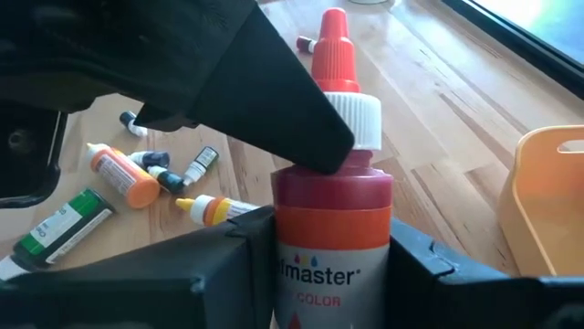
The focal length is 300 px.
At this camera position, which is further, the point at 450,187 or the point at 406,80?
the point at 406,80

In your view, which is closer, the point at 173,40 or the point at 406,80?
the point at 173,40

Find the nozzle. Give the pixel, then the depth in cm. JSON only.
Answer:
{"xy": [333, 41], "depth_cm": 7.7}

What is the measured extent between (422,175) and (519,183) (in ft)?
0.266

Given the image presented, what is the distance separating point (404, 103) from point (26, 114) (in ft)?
1.162

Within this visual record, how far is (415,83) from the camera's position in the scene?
38.6cm

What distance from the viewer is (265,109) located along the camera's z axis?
6.7 centimetres

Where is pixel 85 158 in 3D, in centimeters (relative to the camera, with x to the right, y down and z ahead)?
(-26.0, -0.8, 35.9)

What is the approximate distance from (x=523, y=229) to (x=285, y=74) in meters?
0.238

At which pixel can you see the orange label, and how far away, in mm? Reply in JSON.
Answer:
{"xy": [330, 251], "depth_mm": 68}

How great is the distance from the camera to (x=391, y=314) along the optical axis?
7.9cm

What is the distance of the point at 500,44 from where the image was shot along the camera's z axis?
1.376 ft

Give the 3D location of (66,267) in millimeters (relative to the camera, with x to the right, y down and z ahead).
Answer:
(-220, 97, 277)

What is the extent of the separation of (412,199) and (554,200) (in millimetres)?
127

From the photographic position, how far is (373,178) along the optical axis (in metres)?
0.070

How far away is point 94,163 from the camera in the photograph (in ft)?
1.014

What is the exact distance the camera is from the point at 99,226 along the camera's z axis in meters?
0.301

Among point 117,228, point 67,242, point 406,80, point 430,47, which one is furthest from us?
point 430,47

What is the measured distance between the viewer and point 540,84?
365 mm
